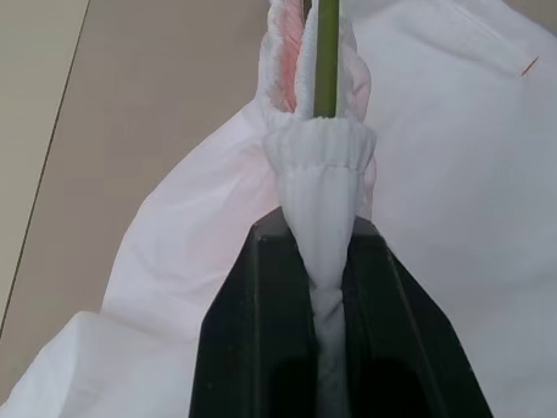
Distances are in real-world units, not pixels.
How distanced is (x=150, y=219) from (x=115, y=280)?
3.5 centimetres

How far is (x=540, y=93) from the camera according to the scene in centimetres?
25.3

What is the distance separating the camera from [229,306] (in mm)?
65

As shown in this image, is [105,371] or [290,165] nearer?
[290,165]

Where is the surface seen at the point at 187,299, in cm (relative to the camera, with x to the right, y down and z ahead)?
(-4.3, 4.2, 22.4)

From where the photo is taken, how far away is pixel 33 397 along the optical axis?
22.0 centimetres

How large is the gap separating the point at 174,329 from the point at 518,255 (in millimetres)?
161

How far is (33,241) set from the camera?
0.29m

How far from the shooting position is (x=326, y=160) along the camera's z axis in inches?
2.88

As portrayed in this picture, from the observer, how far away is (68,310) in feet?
0.85

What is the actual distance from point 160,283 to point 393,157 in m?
0.14

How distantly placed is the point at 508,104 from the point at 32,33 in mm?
378

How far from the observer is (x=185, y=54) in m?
0.34

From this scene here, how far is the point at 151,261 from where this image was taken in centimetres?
23.6

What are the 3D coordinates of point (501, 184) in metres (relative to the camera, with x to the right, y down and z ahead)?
(0.110, -0.012, 0.240)

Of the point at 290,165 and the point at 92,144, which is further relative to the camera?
the point at 92,144

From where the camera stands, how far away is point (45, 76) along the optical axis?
0.37 meters

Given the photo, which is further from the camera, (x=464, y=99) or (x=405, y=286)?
(x=464, y=99)

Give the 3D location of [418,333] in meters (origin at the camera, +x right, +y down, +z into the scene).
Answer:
(0.018, 0.016, 0.063)

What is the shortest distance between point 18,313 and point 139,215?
9.3 centimetres

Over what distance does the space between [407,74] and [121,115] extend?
187mm

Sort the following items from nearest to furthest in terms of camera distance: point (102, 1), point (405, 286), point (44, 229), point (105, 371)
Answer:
1. point (405, 286)
2. point (105, 371)
3. point (44, 229)
4. point (102, 1)

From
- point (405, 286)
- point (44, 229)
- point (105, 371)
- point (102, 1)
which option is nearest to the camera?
point (405, 286)
